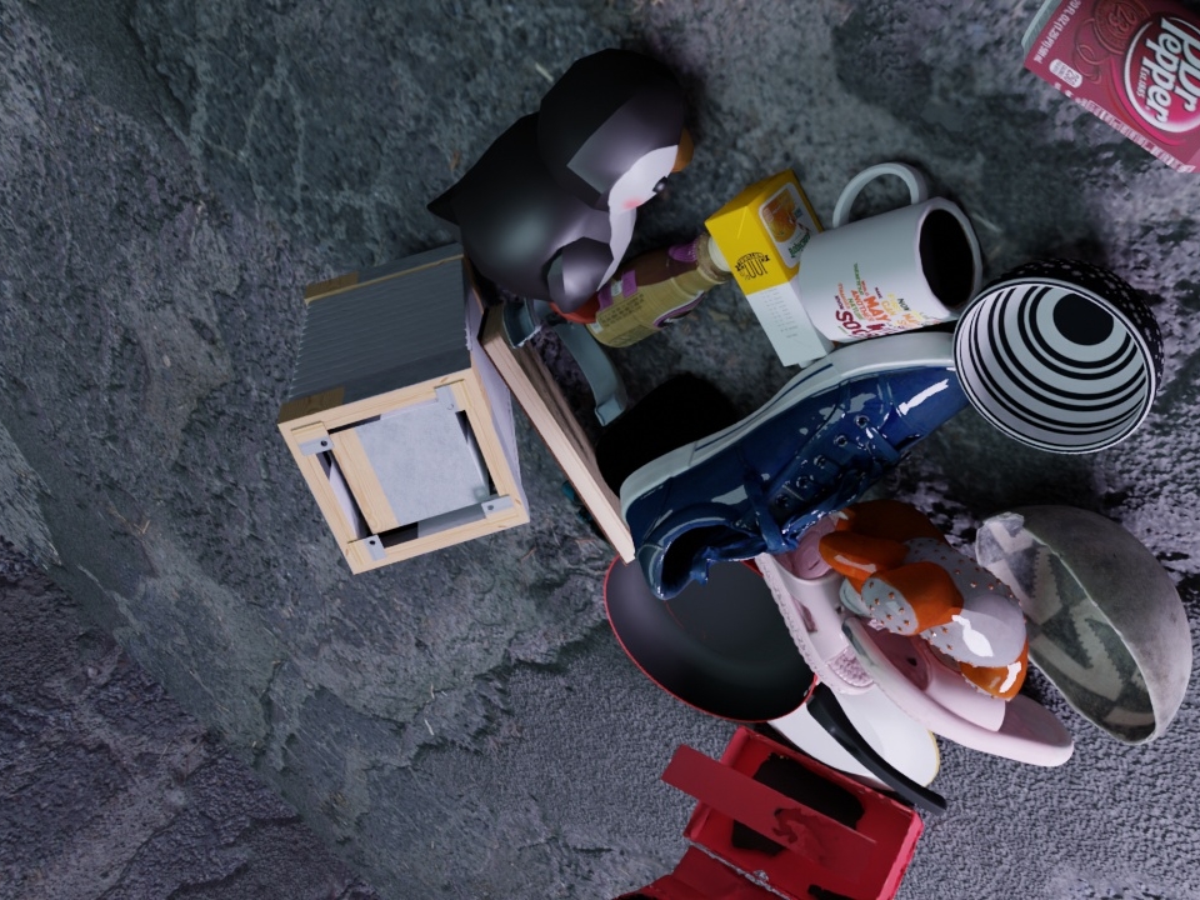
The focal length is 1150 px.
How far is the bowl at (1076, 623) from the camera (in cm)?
77.2
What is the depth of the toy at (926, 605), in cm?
82.5
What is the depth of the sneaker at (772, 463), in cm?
79.1
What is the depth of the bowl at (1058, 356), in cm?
69.0
